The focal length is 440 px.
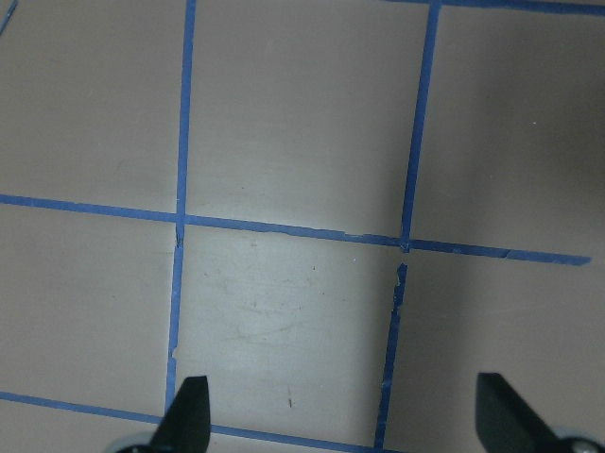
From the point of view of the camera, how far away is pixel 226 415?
0.491 metres

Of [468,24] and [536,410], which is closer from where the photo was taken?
[468,24]

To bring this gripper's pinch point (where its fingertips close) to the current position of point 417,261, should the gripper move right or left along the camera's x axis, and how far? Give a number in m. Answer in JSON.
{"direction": "right", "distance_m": 0.102}

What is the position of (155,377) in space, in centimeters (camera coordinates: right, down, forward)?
(-16.8, 16.9, 49.2)

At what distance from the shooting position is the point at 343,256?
1.490 feet

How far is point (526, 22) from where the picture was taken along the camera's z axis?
40.9cm

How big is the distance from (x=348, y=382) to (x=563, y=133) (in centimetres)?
33.1

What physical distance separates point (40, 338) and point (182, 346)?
6.61 inches

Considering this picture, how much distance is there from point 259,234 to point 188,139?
12.2 centimetres

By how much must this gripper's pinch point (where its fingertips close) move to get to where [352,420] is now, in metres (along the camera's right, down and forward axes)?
(0.039, 0.153, 0.318)

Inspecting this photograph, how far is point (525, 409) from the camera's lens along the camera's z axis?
0.392 ft

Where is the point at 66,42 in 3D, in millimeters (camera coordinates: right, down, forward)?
(-245, -191, 449)

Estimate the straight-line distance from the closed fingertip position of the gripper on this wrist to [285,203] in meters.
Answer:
0.305

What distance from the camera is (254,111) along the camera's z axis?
17.41 inches

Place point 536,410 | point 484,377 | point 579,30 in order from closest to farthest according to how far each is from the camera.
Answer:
point 484,377
point 579,30
point 536,410

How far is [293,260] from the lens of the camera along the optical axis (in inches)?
18.09

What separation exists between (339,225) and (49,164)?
317mm

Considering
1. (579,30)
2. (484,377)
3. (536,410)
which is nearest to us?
(484,377)

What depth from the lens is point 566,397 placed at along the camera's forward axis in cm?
45.4

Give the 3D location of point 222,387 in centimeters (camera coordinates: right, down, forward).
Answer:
(-9.1, 17.7, 48.6)

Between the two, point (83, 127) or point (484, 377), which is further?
point (83, 127)

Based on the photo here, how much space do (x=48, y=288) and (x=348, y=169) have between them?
357 millimetres

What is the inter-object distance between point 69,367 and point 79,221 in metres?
0.171

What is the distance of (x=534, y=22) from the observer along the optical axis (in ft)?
1.339

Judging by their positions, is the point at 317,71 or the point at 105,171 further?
the point at 105,171

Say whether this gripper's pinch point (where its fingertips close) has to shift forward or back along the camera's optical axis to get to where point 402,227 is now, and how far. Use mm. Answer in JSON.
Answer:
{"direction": "forward", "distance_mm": 285}

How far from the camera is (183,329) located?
1.579 feet
